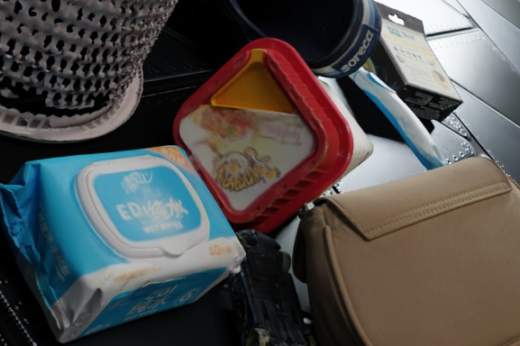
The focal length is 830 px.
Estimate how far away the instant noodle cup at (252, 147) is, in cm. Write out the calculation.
Edges: (214, 72), (313, 200)
Real size ≈ 12.1 cm
Size in the image = √((313 - 214)² + (200 - 72)²) = 162 px
Distance from the camera = focal length × real size / size in the image = 830 × 12.1 / 162 = 62.0 cm
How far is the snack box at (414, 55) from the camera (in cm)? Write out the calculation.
Edges: (381, 21), (462, 103)
Real size ≈ 13.1 cm
Size in the image = √((462 - 381)² + (103 - 21)²) = 115 px
Distance from the camera = focal length × real size / size in the image = 830 × 13.1 / 115 = 94.5 cm
